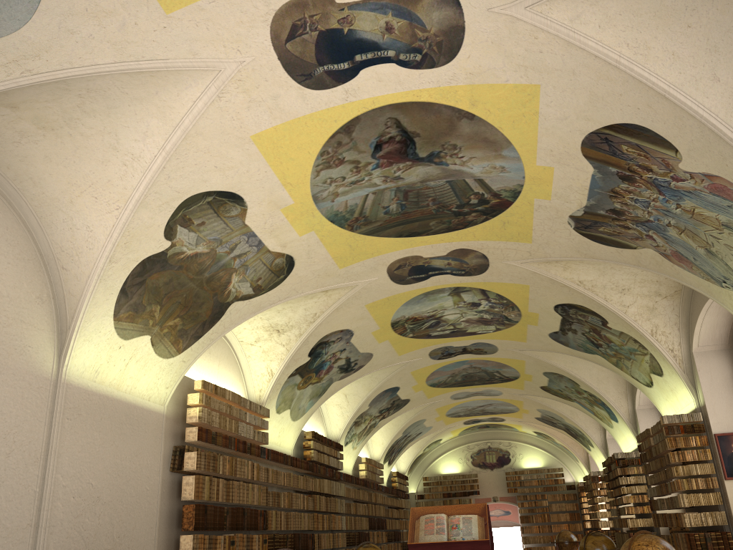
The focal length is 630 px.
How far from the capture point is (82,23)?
692cm

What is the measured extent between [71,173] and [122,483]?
536 cm

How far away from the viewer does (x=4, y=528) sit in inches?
333

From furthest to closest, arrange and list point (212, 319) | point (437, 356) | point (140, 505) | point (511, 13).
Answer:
point (437, 356), point (212, 319), point (140, 505), point (511, 13)

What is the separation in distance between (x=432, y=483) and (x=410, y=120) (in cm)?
3294

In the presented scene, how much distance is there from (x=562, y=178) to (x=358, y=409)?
15.3 meters

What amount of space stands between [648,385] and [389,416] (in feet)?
41.4

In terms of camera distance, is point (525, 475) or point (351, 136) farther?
point (525, 475)

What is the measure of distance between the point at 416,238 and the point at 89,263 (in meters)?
6.64

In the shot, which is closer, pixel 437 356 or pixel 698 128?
pixel 698 128

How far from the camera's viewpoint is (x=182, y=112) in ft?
28.3

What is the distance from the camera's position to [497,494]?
38863mm

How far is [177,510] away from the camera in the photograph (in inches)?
506

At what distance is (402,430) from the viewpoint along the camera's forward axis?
31.5 m

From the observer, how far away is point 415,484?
132 ft

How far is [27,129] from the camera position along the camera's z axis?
8.35 meters

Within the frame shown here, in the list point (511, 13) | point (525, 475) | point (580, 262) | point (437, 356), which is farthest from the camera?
point (525, 475)

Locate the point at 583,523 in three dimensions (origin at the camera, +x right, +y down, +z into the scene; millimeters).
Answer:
(12587, 13680, 36893)

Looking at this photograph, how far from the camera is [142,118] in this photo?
8596 millimetres

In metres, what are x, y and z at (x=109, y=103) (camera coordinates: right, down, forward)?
(-3.35, -2.40, 8.26)

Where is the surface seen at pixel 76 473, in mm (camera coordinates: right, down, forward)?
(-4509, 2888, 9859)

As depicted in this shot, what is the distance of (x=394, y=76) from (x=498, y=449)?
3448cm
